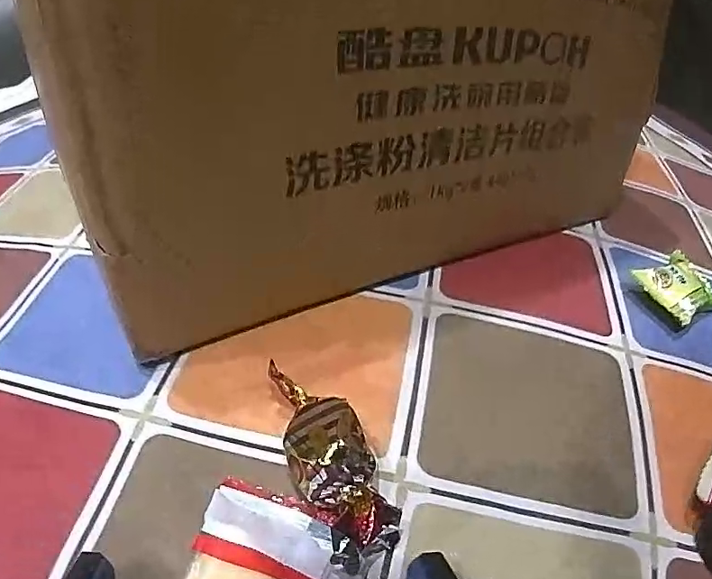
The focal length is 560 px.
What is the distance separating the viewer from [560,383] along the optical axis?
17.1cm

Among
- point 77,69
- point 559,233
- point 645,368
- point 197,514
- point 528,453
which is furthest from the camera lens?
point 559,233

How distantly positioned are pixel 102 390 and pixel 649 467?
17.2cm

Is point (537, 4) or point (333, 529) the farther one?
point (537, 4)

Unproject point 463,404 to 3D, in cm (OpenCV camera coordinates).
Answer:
(3.2, 3.3, 16.1)

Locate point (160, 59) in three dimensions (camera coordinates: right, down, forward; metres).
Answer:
(-0.040, -0.053, 0.110)

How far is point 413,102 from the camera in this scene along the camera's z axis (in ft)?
0.509

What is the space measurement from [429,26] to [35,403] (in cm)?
16.3

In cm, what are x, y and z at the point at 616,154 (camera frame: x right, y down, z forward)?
(11.7, -6.5, 22.6)

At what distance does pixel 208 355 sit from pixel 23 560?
84mm

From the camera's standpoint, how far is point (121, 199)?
0.125 metres

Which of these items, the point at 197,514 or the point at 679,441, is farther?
the point at 679,441

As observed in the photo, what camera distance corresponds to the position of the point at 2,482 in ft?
0.419

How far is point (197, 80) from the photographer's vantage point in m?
0.118

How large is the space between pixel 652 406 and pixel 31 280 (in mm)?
238

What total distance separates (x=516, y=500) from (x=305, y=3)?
0.441 ft

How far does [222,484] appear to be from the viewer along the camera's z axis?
5.26 inches

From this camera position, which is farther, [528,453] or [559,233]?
[559,233]

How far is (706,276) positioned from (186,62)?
0.242 m

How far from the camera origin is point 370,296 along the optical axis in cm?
19.6

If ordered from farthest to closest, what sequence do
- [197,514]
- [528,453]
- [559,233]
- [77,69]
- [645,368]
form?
[559,233], [645,368], [528,453], [197,514], [77,69]

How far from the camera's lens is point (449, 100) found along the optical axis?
6.34 inches

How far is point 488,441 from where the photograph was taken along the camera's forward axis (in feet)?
0.496
